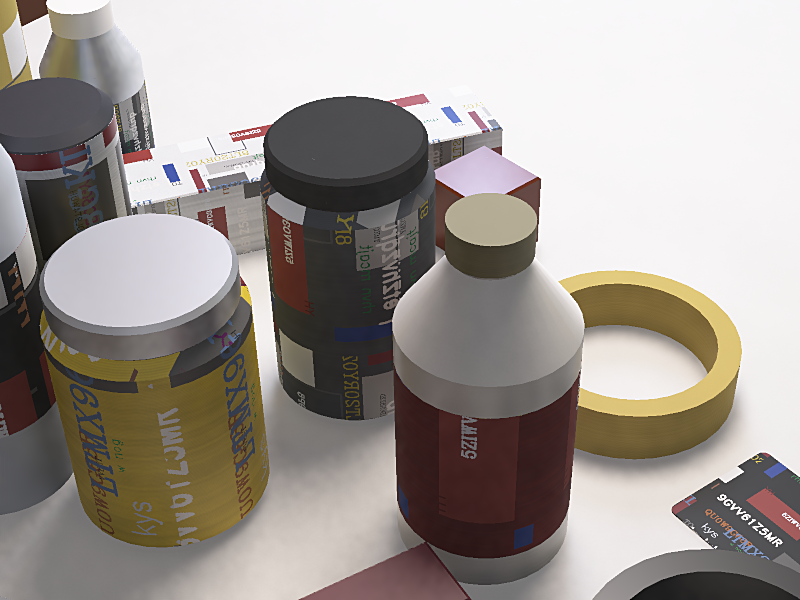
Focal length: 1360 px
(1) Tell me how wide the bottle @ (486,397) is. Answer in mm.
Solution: 64 mm
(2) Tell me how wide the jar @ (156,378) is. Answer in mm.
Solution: 73 mm
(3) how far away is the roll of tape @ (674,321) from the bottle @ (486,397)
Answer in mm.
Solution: 188 mm
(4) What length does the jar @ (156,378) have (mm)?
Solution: 125 mm
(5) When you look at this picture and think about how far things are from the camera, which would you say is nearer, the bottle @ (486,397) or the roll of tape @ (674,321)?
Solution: the bottle
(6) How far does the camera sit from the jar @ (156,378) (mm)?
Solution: 464 mm
